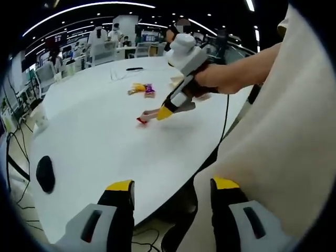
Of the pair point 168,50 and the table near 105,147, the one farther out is point 168,50.
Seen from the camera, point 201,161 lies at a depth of 25.0 centimeters.
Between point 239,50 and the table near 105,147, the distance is 643.3 centimeters.
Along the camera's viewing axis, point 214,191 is 8.3 centimeters out.
